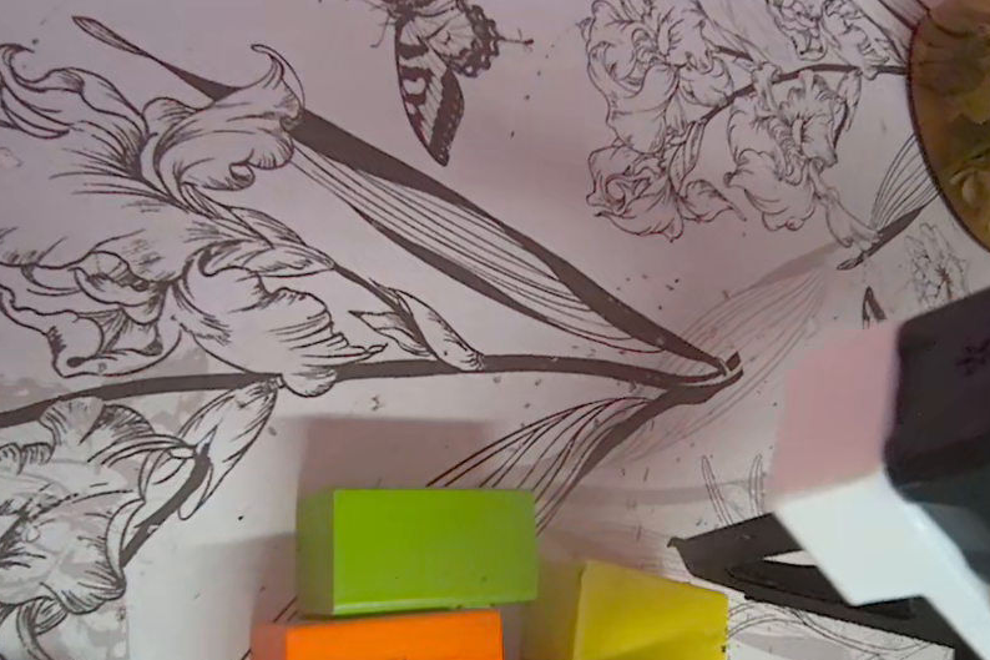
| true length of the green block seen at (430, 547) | 65 mm |
